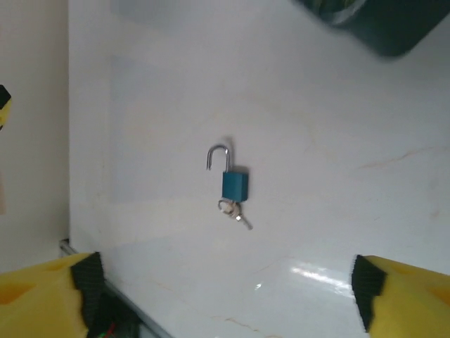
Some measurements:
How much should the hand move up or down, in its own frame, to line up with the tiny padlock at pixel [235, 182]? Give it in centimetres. down: 4.5 centimetres
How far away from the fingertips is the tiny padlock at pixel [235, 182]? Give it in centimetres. roughly 14.6 centimetres
